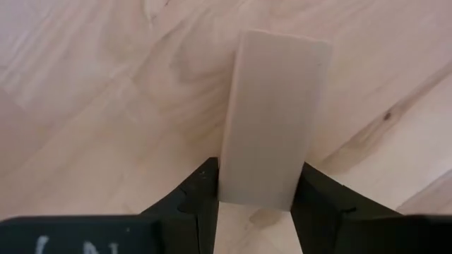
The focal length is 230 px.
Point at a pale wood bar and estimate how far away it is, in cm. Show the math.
Pixel: (275, 116)
Edges: (258, 206), (286, 36)
Size in pixels = √((286 − 258)² + (206 − 36)²) = 172 px
Real size ≈ 6.3 cm
Distance from the camera = focal length × real size / size in pixels = 230 × 6.3 / 172 = 8.4 cm
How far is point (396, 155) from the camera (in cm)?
11.9
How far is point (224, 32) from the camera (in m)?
0.103
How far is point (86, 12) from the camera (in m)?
0.098
